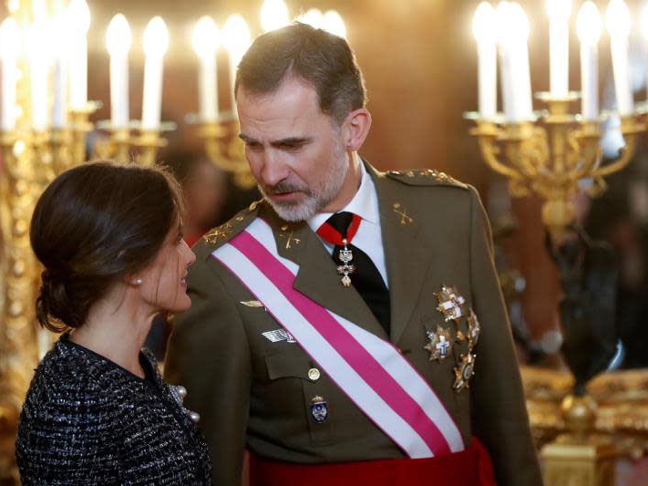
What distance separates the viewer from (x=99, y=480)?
324cm

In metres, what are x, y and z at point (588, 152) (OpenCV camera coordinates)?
(0.58, -0.20, 5.34)

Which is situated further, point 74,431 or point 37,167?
point 37,167

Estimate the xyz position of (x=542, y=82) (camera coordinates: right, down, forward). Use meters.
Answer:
(0.58, -0.43, 6.54)

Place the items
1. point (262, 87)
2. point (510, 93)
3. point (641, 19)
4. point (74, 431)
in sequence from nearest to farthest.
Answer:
1. point (74, 431)
2. point (262, 87)
3. point (510, 93)
4. point (641, 19)

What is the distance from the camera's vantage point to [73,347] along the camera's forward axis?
3.39m

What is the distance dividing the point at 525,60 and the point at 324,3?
1.59 meters

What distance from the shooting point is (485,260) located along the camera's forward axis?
14.1ft

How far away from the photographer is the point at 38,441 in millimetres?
3244

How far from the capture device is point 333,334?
405 centimetres

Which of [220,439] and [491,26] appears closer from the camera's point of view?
[220,439]

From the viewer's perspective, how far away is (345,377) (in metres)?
4.00

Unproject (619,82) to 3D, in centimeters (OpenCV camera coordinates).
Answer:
(65, -35, 538)

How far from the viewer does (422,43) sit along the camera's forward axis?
676 cm

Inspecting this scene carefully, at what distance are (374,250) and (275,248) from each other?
17cm

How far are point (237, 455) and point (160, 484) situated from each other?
26.9 inches

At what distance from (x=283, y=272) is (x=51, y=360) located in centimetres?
84

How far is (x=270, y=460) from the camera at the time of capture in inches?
159

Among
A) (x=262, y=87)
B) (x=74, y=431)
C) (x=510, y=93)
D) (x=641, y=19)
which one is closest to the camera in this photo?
(x=74, y=431)

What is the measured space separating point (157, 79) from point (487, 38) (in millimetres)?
965

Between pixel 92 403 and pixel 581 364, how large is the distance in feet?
8.99

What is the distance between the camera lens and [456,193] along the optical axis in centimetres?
438

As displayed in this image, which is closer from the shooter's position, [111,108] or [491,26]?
[491,26]
